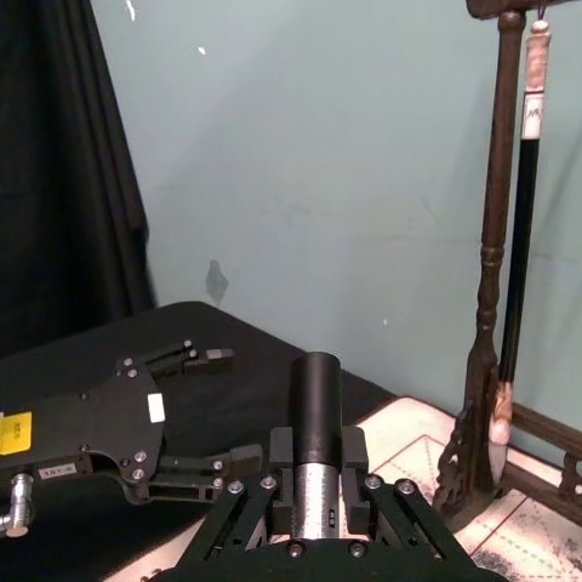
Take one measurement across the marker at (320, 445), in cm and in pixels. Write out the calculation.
Real size: about 1.6 cm
Opposite edges: (294, 445), (341, 445)
Size in the image = 341 - 294 = 47 px
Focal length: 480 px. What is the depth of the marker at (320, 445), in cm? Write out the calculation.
Distance from the camera = focal length * real size / size in the image = 480 * 1.6 / 47 = 16.3 cm
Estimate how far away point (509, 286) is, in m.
0.26
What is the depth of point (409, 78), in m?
0.40
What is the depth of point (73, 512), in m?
0.38
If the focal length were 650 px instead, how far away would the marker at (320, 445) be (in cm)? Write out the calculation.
Distance from the camera = focal length * real size / size in the image = 650 * 1.6 / 47 = 22.1 cm
